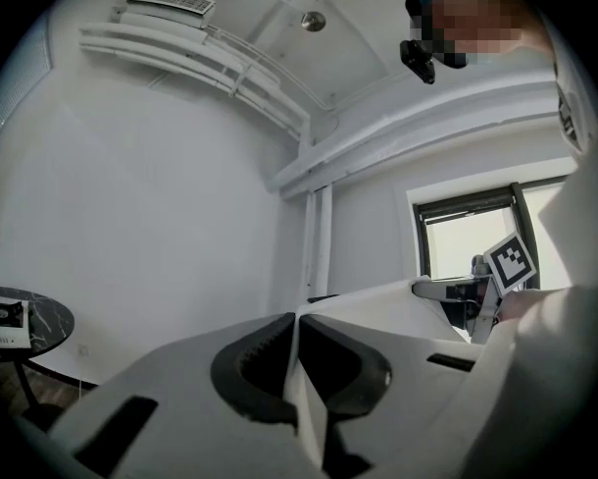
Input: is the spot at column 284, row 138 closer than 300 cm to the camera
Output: Yes.
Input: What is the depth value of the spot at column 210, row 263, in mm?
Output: Roughly 1050 mm.
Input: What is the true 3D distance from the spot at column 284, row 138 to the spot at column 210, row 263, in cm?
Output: Roughly 182.9 cm.
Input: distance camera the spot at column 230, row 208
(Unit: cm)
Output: Roughly 122.2 cm.
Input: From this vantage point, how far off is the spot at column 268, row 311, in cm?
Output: Roughly 132.9 cm.
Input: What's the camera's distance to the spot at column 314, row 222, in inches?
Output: Roughly 53.1 in.
